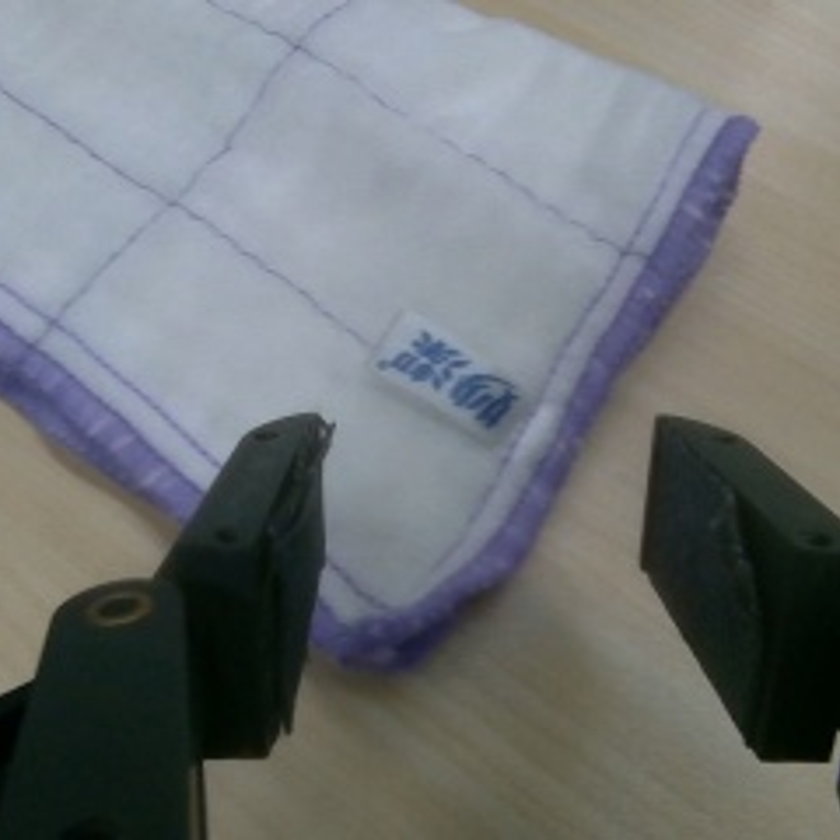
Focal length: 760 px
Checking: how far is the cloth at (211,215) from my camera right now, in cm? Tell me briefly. Its depth is about 15.8 cm.
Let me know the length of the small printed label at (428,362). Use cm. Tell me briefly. My estimate is 2.9 cm.
